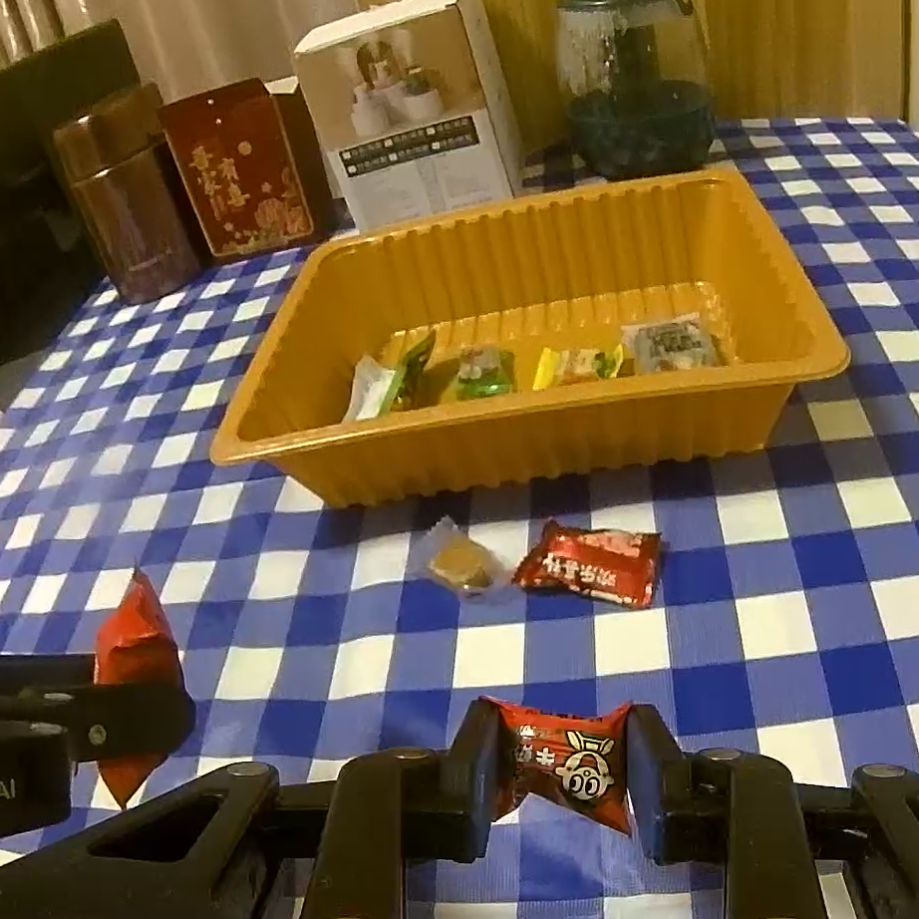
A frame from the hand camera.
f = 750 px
<question>If a short strip of tape had to go all the way around its width, which is it more likely to reach around, the small red crinkled candy at (594,561) or the tray at (555,269)?</question>
<answer>the small red crinkled candy</answer>
<question>Could the robot's hand more easily wrap fully around the tray at (555,269) than around the small red crinkled candy at (594,561)?</question>
<answer>no</answer>
